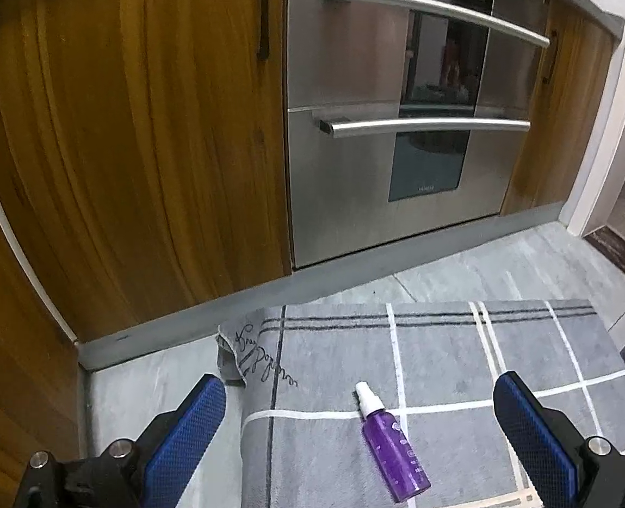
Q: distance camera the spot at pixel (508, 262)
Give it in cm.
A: around 82.1cm
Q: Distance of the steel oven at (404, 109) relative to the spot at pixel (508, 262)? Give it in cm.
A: around 55.8cm
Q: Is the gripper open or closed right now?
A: It's open.
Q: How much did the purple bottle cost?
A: I can't tell its price from the photo.
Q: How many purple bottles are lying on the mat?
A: Just one.
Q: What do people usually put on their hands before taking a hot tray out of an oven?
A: Oven mitts.
